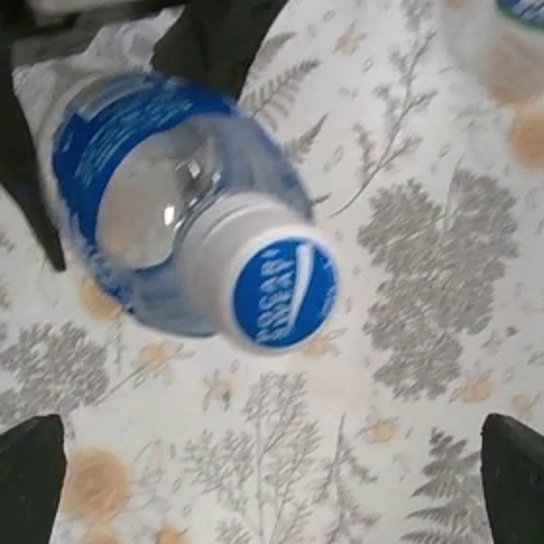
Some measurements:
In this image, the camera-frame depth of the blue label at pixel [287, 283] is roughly 6.2 inches.
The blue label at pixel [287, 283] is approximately 0.9 inches in width.
